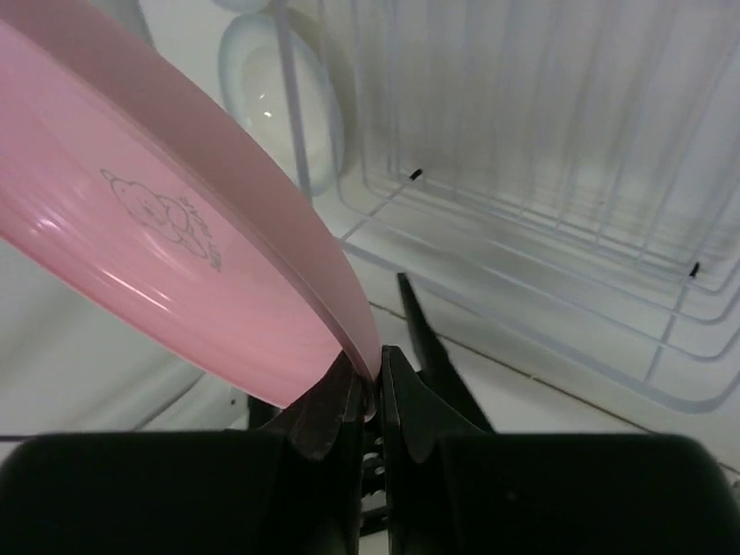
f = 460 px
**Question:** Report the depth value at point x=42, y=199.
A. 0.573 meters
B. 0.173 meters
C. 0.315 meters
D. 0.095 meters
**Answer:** B. 0.173 meters

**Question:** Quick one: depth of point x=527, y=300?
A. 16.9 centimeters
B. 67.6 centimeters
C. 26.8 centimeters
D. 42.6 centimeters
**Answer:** D. 42.6 centimeters

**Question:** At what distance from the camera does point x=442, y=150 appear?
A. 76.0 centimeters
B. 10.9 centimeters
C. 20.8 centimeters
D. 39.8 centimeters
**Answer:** D. 39.8 centimeters

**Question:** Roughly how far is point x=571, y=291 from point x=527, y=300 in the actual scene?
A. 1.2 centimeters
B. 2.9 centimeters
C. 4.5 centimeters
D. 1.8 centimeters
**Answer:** C. 4.5 centimeters

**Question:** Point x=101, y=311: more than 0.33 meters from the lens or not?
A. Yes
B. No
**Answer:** A. Yes

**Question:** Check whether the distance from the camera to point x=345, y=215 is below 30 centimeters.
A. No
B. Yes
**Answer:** A. No

